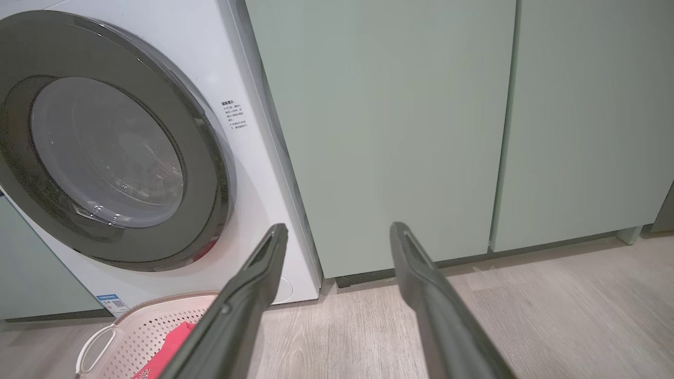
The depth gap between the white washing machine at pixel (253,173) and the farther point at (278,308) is 233 mm.
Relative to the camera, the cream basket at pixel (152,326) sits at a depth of 648 mm.
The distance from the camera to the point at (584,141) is 510 mm.
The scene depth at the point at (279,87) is 445 mm.
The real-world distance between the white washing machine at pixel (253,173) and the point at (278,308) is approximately 426 mm.
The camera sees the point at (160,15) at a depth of 377 mm.
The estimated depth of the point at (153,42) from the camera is 395 mm.
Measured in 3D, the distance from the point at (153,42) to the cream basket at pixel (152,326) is 646 mm.
